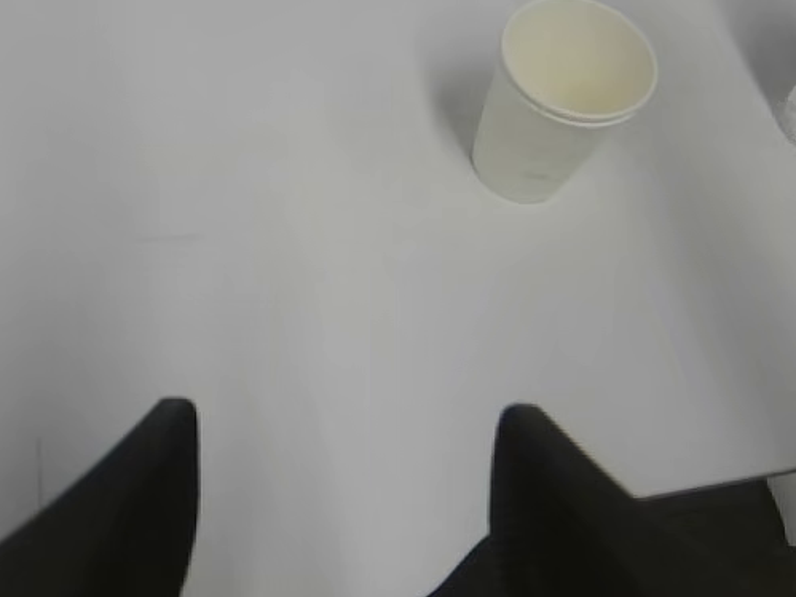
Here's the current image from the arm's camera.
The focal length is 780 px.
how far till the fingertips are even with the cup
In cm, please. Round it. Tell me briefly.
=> Approximately 27 centimeters.
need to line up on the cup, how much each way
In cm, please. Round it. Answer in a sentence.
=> Move 11 centimeters right and 1 centimeter up.
